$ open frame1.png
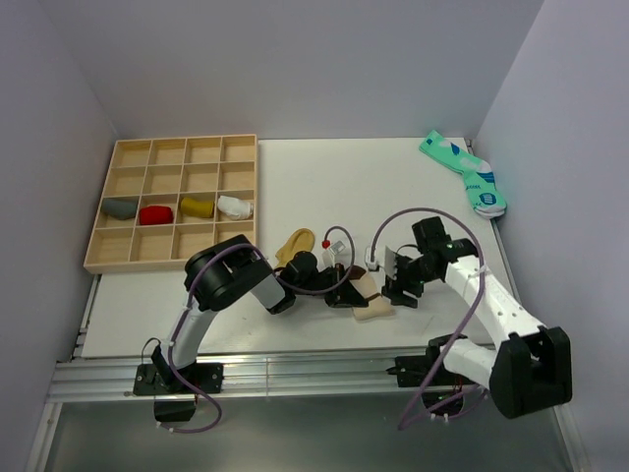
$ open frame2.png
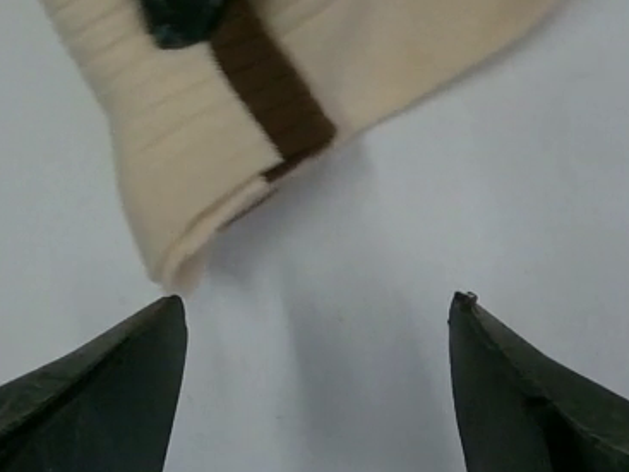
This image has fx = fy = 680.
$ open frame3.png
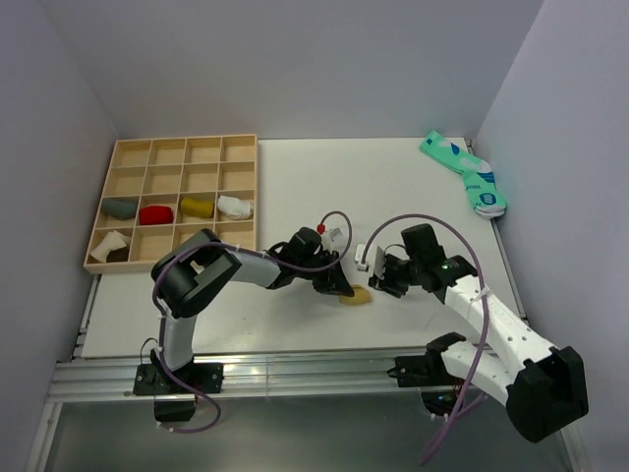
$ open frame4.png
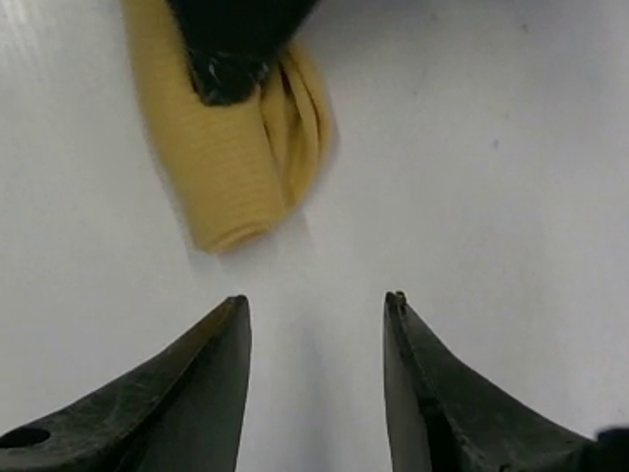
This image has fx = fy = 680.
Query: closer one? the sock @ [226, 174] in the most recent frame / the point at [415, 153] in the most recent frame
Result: the sock @ [226, 174] in the most recent frame
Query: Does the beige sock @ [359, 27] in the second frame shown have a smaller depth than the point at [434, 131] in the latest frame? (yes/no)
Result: yes
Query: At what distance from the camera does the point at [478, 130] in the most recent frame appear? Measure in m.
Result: 0.227 m
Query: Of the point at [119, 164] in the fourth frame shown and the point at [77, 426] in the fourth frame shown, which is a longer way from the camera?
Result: the point at [119, 164] in the fourth frame shown
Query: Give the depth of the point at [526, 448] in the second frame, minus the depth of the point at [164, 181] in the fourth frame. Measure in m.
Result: -0.128 m
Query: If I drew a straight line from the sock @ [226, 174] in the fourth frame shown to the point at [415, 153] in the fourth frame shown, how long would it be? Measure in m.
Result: 0.067 m
